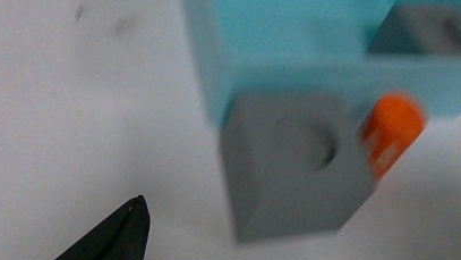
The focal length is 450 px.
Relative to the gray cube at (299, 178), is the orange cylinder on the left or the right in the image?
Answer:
Right.
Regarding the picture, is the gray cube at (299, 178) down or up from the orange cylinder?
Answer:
Down.
